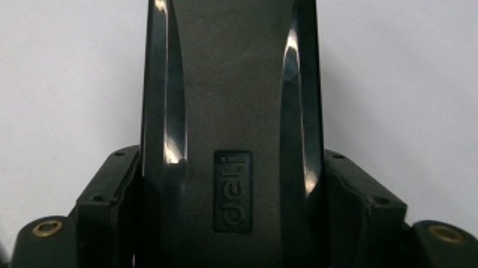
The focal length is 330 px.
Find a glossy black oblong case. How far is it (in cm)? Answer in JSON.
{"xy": [233, 261], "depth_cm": 7.2}
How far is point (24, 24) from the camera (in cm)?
15.6
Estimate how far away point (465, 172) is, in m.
0.130
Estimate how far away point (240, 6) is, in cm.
8.3
